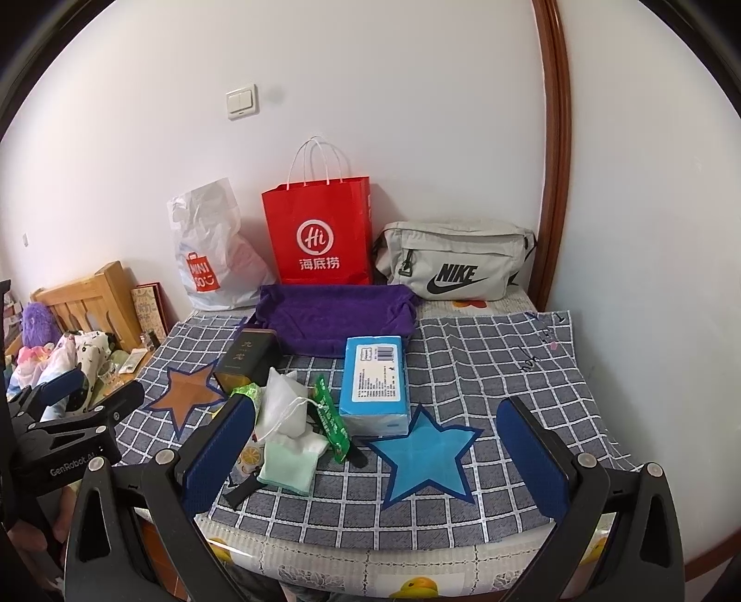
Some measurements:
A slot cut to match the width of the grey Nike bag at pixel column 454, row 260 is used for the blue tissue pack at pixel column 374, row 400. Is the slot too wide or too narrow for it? too wide
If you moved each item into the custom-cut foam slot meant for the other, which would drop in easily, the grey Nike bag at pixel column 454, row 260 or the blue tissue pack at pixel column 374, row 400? the blue tissue pack
